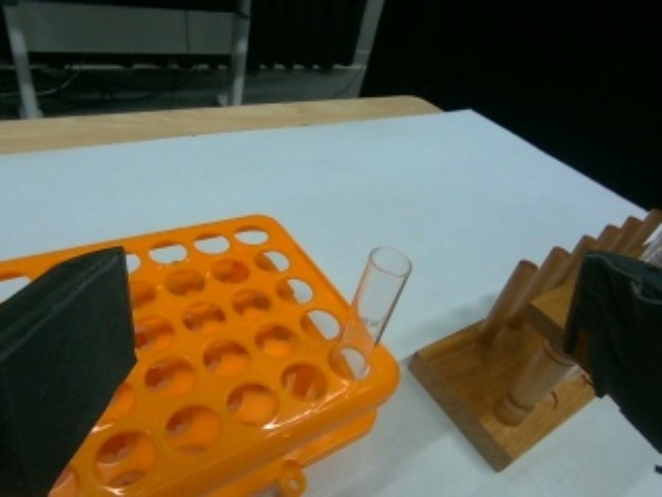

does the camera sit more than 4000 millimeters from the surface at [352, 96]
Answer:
no
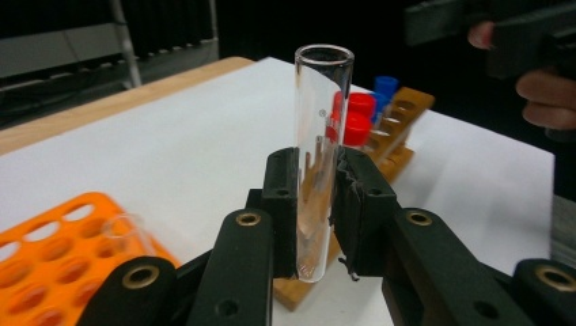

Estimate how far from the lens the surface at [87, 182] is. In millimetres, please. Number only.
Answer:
297
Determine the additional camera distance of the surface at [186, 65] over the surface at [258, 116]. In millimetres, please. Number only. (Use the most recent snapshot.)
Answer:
1729
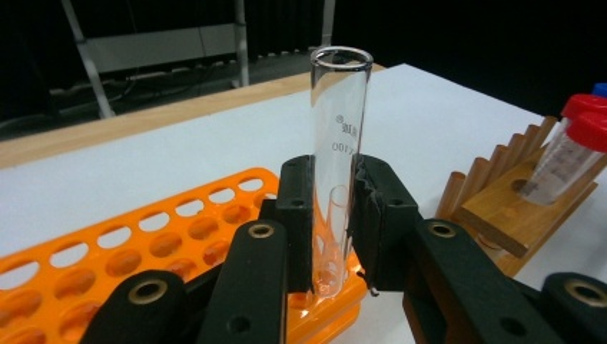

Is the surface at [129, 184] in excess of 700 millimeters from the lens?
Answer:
no
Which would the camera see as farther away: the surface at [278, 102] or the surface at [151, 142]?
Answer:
surface at [278, 102]
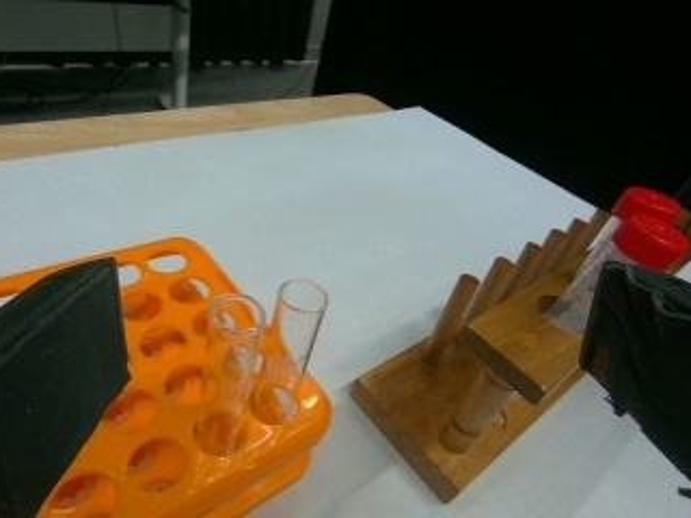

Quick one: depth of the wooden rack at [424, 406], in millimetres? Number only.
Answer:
232
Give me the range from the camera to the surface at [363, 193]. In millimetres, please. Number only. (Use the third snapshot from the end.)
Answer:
75
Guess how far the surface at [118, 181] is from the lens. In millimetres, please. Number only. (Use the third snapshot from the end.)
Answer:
301
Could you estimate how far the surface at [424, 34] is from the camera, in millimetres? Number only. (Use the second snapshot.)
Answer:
211
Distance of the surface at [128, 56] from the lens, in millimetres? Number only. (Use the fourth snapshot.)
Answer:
1990
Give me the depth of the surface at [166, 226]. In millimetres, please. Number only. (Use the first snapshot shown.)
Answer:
300
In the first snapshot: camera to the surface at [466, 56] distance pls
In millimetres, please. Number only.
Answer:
1231
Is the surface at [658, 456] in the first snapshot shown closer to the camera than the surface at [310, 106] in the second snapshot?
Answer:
no
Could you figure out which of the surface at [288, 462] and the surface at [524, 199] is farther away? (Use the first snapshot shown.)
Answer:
surface at [524, 199]
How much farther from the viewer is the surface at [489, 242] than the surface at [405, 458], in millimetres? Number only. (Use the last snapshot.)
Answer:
179
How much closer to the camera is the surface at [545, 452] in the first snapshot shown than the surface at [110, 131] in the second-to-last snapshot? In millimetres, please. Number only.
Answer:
157
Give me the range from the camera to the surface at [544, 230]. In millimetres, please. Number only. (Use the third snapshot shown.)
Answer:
153
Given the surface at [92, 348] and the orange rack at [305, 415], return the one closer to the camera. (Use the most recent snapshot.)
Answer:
surface at [92, 348]
